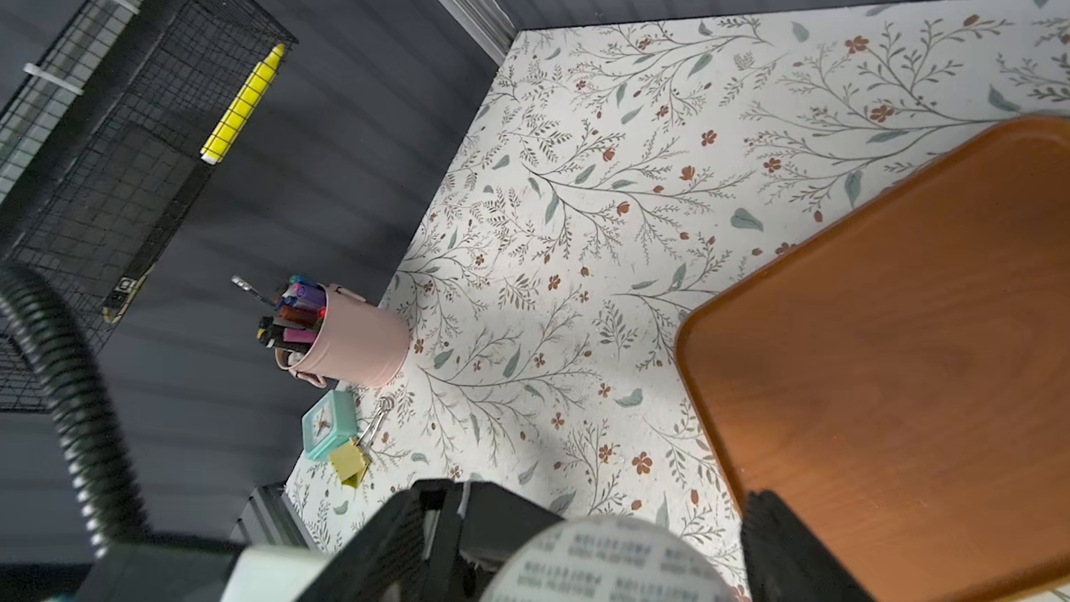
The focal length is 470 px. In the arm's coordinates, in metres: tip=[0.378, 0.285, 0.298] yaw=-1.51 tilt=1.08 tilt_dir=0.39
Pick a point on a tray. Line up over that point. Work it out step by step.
Tray: pixel (989, 348)
Going straight down, the gripper lands at: (813, 540)
Offset right in the image: about 0.123 m
Offset up in the image: about 0.096 m
Image right, in the arm's axes = (cos(yaw), sin(yaw)) = (cos(-1.51), sin(-1.51)) = (0.061, -0.998)
Image up, in the arm's axes = (-sin(yaw), cos(yaw)) = (0.998, 0.061)
Move = offset right * image right + offset up * image up = 0.123 * (0.061, -0.998) + 0.096 * (0.998, 0.061) = (0.103, -0.117) m
Goal = tip + move = (0.378, 0.285) + (0.103, -0.117) = (0.481, 0.168) m
Length of the move = sqrt(0.103^2 + (-0.117)^2) = 0.156 m
Lined up before the move (within 0.02 m)? 0.156 >= 0.02, so no
